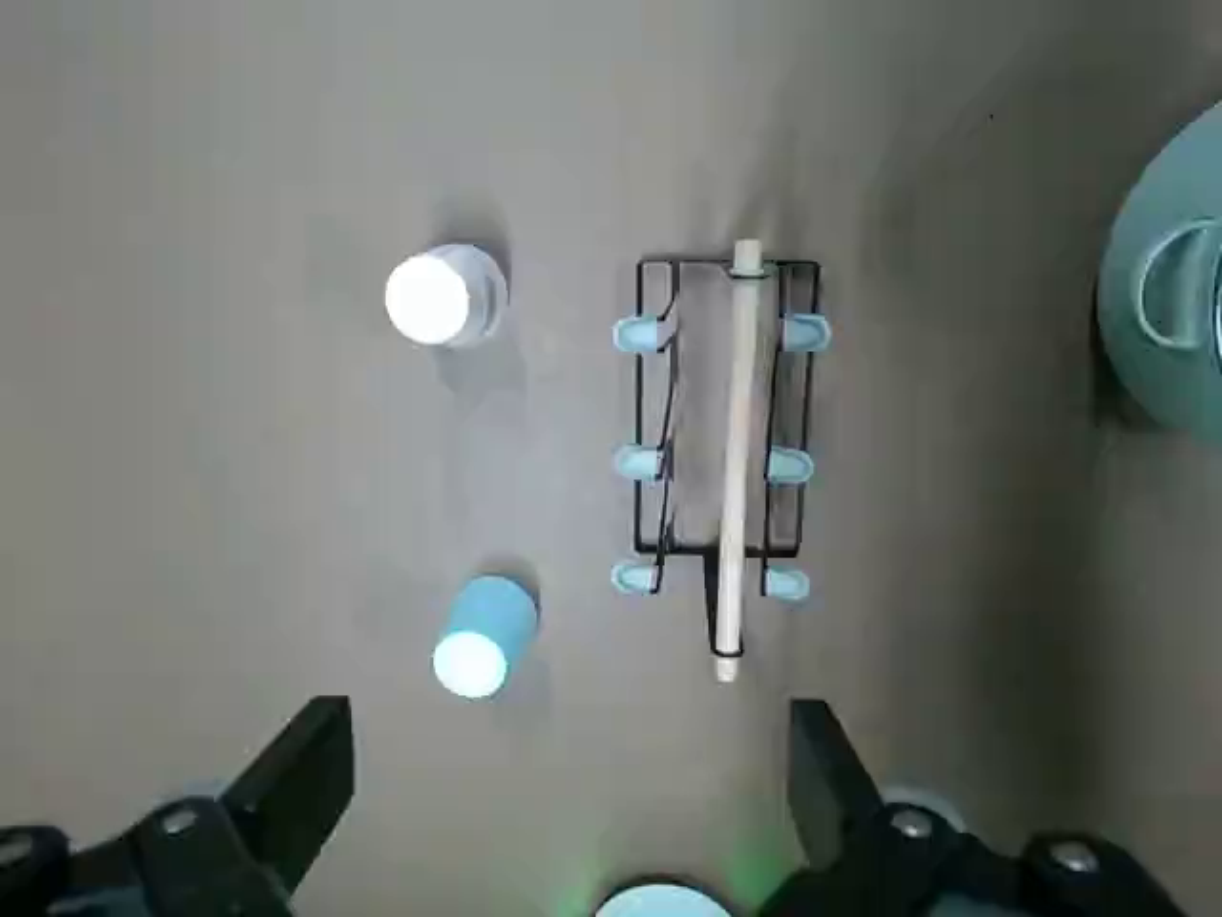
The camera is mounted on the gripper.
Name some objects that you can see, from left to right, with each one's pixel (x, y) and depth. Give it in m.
- white bottle: [447, 295], 0.486 m
- black wire rack: [657, 543], 0.606 m
- white wooden stick: [747, 264], 0.376 m
- light blue pot: [1159, 302], 0.438 m

